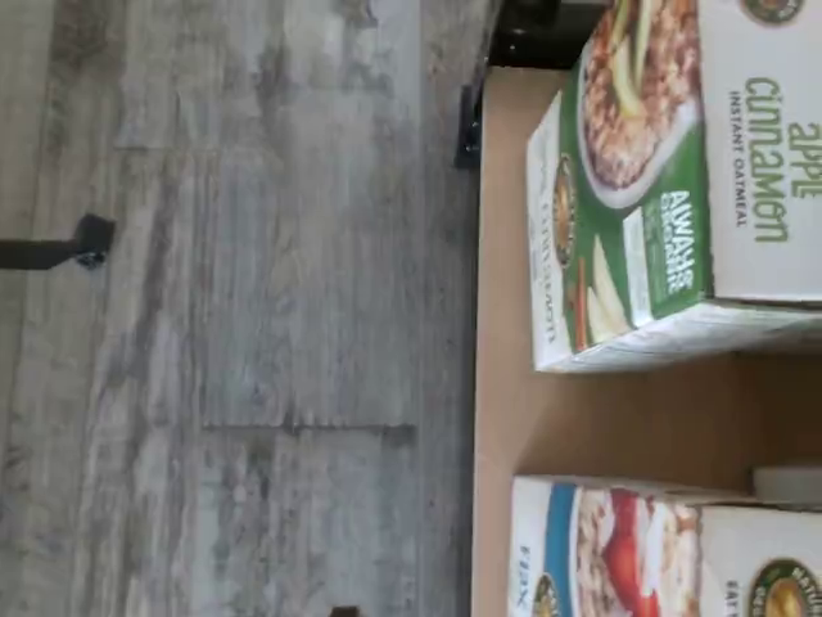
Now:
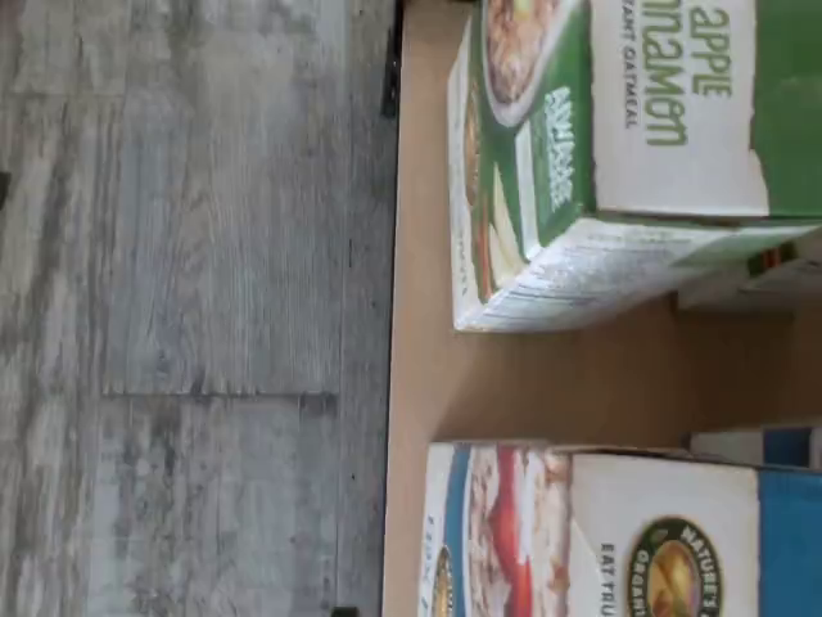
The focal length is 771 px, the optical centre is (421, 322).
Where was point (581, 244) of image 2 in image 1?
[692, 320]
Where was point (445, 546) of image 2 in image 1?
[546, 575]
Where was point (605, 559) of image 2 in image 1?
[730, 594]
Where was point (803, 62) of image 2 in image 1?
out of view
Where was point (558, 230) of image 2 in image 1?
[674, 309]
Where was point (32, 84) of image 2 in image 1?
[134, 138]
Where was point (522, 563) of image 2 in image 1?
[646, 596]
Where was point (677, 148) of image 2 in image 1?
[781, 244]
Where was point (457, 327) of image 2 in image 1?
[539, 368]
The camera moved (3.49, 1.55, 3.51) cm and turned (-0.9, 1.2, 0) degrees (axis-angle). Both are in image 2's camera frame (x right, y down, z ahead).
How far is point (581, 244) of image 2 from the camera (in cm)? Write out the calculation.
Match in image 1: (692, 320)
Lens distortion: small
With the camera's turn undone = (692, 320) rotated by (0.9, -1.2, 0) degrees = (674, 308)
Shift in x = 674 − 581 = 93 px
Pixels from centre = 674 − 421 = 253 px
Depth = (focal length × move right − pixels from centre × move ahead) / shift = (771 × 3.49 − 253 × 3.51) / 93 = (2690.79 − 888.03) / 93 = 1802.76 / 93 = 19.4 cm
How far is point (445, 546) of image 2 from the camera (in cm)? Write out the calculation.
Match in image 1: (546, 575)
Lens distortion: small
With the camera's turn undone = (546, 575) rotated by (0.9, -1.2, 0) degrees = (529, 561)
Shift in x = 529 − 445 = 84 px
Pixels from centre = 529 − 421 = 108 px
Depth = (focal length × move right − pixels from centre × move ahead) / shift = (771 × 3.49 − 108 × 3.51) / 84 = (2690.79 − 379.08) / 84 = 2311.71 / 84 = 27.5 cm
